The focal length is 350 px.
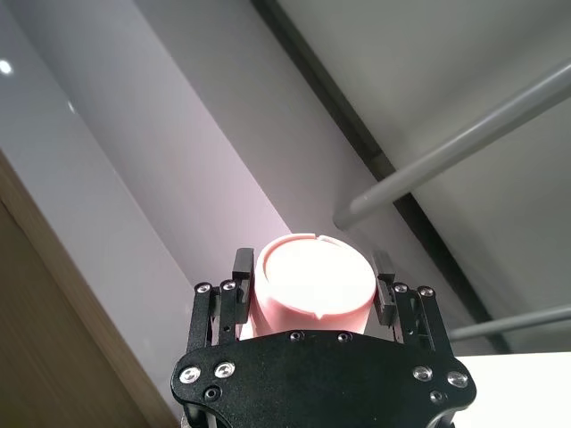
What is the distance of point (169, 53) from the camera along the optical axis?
2.438 ft

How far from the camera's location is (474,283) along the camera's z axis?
2.991 ft

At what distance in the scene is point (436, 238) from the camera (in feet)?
3.109

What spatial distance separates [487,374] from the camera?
16.07 inches

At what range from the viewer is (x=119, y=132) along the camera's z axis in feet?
3.273

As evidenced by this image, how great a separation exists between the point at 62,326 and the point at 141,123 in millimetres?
590

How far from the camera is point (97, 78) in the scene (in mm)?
963

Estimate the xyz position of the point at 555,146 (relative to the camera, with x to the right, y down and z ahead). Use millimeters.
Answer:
(518, -138, 674)

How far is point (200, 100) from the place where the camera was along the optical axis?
2.409 feet

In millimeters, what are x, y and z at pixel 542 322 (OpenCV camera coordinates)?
(460, 188, 627)

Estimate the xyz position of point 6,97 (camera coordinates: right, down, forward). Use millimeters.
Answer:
(-868, -372, 1076)

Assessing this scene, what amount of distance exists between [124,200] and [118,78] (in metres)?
0.369

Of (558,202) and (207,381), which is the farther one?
(558,202)

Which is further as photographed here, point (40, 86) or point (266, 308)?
point (40, 86)

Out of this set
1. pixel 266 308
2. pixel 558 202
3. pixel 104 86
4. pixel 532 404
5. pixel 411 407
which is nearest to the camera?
pixel 411 407

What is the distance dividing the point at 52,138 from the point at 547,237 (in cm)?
136.3

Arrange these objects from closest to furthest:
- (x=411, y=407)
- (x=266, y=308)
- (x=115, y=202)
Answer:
(x=411, y=407)
(x=266, y=308)
(x=115, y=202)

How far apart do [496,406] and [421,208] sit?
2.043 feet

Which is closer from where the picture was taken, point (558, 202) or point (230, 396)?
point (230, 396)

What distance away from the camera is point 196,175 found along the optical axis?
0.837 metres

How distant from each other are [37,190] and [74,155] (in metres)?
0.147

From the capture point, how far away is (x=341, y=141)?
0.963 meters

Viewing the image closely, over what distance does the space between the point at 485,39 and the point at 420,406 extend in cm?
78.9
